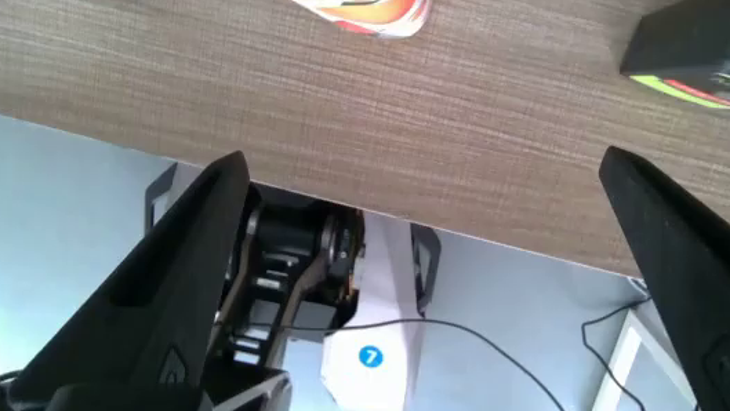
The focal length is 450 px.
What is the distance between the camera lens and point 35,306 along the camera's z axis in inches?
50.91

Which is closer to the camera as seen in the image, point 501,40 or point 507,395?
point 501,40

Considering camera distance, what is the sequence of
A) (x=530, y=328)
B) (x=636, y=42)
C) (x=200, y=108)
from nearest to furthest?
(x=636, y=42) < (x=200, y=108) < (x=530, y=328)

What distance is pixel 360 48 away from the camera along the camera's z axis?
0.266 meters

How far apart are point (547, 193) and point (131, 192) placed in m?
1.148

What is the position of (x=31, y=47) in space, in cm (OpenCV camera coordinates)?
(-22.3, -10.6, 30.8)

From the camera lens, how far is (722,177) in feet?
0.807

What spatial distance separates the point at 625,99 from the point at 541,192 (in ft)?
0.228

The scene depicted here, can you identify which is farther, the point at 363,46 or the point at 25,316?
the point at 25,316

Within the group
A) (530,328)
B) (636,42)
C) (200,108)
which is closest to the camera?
(636,42)

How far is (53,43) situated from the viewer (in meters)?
0.304

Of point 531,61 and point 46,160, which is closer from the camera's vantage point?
point 531,61

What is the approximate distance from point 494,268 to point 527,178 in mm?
827

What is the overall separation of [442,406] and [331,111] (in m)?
1.060

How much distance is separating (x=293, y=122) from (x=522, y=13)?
149 millimetres

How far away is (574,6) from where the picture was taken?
240 millimetres

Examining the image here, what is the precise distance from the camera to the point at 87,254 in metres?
1.235

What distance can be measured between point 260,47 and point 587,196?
0.714ft

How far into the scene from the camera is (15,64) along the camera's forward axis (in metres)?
0.313

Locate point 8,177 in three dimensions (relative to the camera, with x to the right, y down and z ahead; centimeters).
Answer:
(-93.9, -7.6, 123.1)

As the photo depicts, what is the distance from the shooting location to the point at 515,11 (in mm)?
246

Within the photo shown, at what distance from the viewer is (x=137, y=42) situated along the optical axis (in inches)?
11.52

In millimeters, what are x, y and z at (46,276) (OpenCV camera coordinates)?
(-862, 192, 1269)
